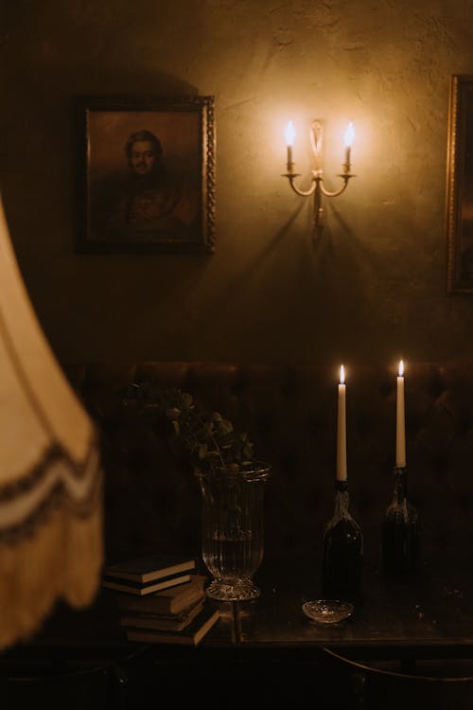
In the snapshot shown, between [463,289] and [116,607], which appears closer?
[116,607]

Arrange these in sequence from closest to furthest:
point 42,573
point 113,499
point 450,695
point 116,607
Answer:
point 42,573, point 450,695, point 116,607, point 113,499

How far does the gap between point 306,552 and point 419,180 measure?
4.13ft

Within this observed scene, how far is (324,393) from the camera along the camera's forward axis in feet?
7.93

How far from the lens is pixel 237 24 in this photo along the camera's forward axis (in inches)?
99.4

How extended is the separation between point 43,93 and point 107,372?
0.95 m

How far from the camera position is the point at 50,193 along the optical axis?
8.41 ft

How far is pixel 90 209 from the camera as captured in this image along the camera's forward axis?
2.55 m

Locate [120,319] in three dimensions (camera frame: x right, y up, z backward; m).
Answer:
(-0.39, 0.12, -2.58)

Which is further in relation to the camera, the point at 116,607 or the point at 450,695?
the point at 116,607

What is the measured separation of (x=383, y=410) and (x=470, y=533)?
0.47 m

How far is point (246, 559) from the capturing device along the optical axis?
5.52 feet

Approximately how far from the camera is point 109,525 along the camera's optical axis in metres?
2.38

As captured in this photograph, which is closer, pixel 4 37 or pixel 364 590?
pixel 364 590

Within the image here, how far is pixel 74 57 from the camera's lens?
8.30ft

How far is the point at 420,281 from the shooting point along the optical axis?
2576 mm

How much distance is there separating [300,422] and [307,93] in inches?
42.5

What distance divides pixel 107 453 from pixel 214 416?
0.77m

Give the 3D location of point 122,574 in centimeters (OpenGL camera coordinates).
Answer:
(-22, -43, -152)

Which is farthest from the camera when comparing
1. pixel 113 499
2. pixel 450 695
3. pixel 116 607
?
pixel 113 499

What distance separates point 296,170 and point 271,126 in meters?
0.17

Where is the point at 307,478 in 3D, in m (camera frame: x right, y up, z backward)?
(0.22, -0.38, -2.40)

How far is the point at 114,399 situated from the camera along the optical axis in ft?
7.86
